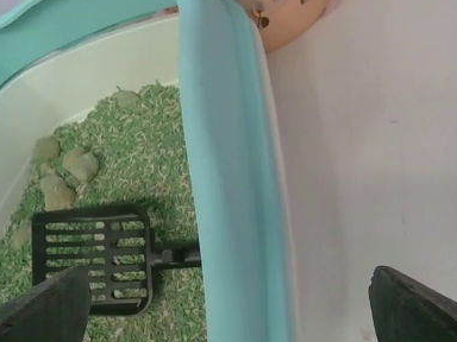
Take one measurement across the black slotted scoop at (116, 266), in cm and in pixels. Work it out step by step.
Physical size ≈ 10.0 cm
Endpoints: (116, 206), (116, 315)
Size in pixels = 315 - 206 = 109 px
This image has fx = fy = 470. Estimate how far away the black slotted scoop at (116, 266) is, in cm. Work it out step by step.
Distance from the camera = focal length * physical size / size in pixels = 470 * 10.0 / 109 = 43.1 cm
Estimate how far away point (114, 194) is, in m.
0.466
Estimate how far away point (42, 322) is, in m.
0.111
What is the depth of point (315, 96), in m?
0.481
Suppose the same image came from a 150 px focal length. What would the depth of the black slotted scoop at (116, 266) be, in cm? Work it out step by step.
Distance from the camera = focal length * physical size / size in pixels = 150 * 10.0 / 109 = 13.8 cm
